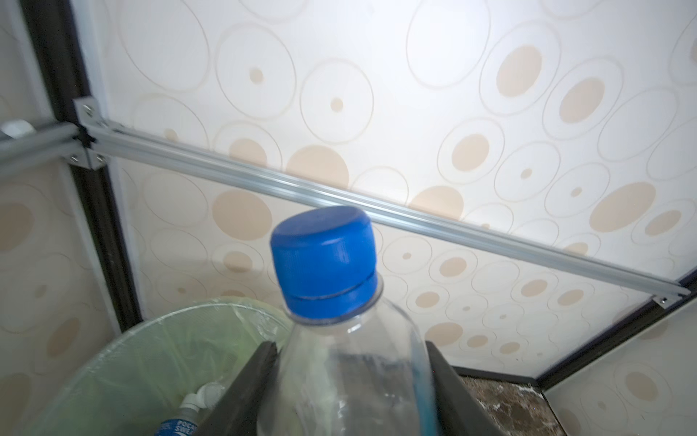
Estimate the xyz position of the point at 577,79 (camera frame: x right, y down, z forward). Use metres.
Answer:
(0.327, -0.182, 0.343)

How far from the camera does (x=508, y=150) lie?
15.53 inches

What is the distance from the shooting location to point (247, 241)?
18.93 inches

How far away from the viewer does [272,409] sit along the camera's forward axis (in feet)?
0.227

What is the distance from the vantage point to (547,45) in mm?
320

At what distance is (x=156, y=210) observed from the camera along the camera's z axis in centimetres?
43.4

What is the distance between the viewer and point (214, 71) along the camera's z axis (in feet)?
1.061

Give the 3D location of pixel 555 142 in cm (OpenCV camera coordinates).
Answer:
(33.6, -11.3, 38.9)

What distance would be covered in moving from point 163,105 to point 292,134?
0.590 ft

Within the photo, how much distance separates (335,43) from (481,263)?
1.618ft

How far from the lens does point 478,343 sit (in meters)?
0.704

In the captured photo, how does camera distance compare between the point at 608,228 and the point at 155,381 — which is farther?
the point at 608,228

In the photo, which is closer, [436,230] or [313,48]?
[313,48]

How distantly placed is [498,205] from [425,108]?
0.230 m

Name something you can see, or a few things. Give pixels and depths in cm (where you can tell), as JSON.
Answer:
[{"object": "bin", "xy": [124, 350], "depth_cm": 28.4}, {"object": "bottle", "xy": [351, 363]}]

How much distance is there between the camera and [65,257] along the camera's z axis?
0.381 m

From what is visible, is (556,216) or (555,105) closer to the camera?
(555,105)

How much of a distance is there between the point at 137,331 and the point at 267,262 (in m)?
0.240
